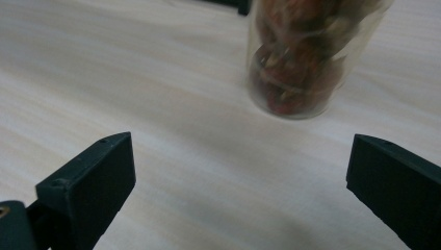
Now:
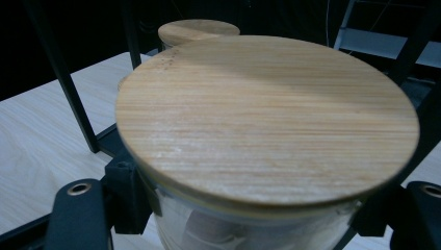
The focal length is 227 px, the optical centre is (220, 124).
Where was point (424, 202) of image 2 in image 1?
out of view
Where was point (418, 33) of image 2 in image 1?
out of view
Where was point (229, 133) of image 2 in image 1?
out of view
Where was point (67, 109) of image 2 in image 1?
out of view
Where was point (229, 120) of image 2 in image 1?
out of view
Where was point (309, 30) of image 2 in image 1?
out of view
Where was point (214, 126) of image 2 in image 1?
out of view
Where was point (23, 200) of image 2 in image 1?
out of view
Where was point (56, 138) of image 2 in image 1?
out of view
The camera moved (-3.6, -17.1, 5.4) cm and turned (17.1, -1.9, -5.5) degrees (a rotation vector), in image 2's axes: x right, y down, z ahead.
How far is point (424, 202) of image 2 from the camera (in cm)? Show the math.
In image 1: out of view, so can't triangulate
Depth ≈ 6.4 cm
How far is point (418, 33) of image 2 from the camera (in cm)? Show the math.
In image 1: out of view, so can't triangulate
Depth ≈ 14.7 cm
